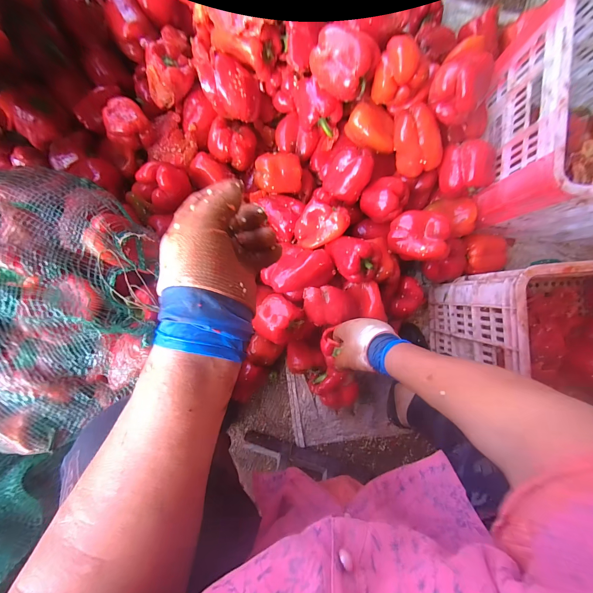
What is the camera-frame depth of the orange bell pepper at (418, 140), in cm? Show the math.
Opposite edges: (413, 104), (421, 173)
Physical size across the view: about 13.6 cm
Apparent size = sqrt((421 - 413)^2 + (173 - 104)^2) = 69 px
Focal length: about 290 px
Distance from the camera = focal length * physical size / apparent size = 290 * 13.6 / 69 = 57.2 cm
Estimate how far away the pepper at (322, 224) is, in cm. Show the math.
Opposite edges: (295, 223), (350, 223)
Physical size across the view: about 10.9 cm
Apparent size = 350 - 295 = 55 px
Distance from the camera = focal length * physical size / apparent size = 290 * 10.9 / 55 = 57.5 cm
